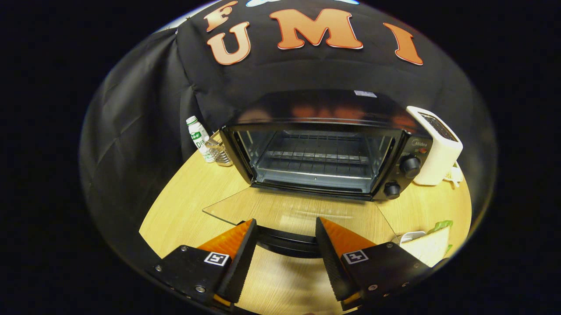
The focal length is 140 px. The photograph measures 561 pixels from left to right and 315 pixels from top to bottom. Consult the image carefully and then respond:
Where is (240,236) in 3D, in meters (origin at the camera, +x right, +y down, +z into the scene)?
(-0.038, 0.072, 0.105)

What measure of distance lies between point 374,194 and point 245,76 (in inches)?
29.63

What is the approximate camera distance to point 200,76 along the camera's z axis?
1.991ft

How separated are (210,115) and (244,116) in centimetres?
83.8

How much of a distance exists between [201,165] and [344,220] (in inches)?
18.14

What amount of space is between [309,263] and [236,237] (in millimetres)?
176

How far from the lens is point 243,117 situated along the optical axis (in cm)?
20.9

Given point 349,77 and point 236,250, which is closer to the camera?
point 236,250

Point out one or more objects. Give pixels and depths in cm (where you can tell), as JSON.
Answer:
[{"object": "green label", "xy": [198, 135], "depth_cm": 36.0}, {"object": "clear glass cup", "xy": [218, 153]}, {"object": "white pop-up toaster", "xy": [438, 144]}, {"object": "pale wooden tabletop", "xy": [184, 210], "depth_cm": 31.7}, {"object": "white dish", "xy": [410, 236]}, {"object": "black toaster oven", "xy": [324, 148]}]

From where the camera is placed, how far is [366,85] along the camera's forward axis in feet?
1.408

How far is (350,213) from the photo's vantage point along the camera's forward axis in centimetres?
23.3

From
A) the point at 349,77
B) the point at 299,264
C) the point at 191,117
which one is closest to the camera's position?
the point at 299,264

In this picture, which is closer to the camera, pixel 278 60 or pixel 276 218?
pixel 276 218

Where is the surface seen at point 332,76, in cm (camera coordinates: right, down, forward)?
(19.2, -40.2, 45.7)

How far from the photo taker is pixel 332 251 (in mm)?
78

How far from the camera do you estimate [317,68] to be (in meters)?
0.450

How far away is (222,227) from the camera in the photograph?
26.6cm

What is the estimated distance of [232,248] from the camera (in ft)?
0.273
